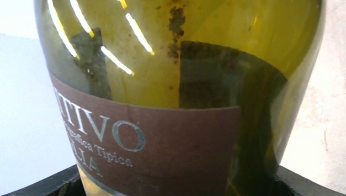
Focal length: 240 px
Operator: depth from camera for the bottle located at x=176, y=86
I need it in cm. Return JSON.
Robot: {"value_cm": 5.0}
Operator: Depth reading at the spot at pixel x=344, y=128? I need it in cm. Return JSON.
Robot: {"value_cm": 33.6}
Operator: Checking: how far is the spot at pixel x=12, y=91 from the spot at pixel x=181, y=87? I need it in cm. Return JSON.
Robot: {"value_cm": 75.5}
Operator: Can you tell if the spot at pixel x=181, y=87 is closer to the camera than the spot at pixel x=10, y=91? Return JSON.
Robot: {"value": true}
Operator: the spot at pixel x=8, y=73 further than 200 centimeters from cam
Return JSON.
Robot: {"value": false}
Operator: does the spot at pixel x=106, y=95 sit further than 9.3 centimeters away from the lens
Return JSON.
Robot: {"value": false}
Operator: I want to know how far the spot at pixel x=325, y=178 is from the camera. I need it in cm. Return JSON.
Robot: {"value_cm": 35.3}
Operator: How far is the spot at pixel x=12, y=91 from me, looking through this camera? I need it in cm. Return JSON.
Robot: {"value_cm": 67.1}
